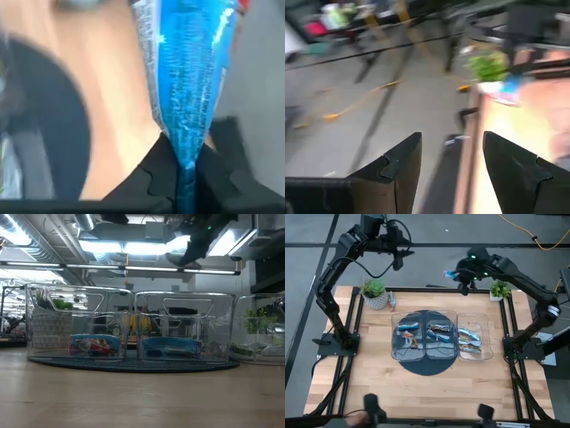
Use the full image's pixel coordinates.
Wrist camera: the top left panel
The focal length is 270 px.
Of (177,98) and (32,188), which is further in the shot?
(32,188)

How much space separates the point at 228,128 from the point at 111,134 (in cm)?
47.8

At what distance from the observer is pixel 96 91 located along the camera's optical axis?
1.403 ft

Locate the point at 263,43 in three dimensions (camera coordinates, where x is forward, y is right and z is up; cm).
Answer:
(164.5, 75.1, 39.1)

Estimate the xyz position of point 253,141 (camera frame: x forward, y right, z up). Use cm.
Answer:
(139.1, 57.9, -18.0)

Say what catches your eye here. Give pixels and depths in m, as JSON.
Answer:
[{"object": "wrapper", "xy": [182, 146], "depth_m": 0.083}]

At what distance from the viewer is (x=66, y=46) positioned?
1.481ft

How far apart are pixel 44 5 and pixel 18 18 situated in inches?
1.98

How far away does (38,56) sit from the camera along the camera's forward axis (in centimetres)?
43.5

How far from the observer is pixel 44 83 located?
419mm

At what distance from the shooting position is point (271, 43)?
1657 mm

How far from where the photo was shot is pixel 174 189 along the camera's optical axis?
0.064 m

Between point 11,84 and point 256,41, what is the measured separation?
5.169ft

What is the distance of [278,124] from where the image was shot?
1.451 metres

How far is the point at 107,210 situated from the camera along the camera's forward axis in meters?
0.036

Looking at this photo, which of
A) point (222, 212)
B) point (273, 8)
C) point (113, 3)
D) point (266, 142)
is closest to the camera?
point (222, 212)

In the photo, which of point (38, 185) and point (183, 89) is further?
point (38, 185)
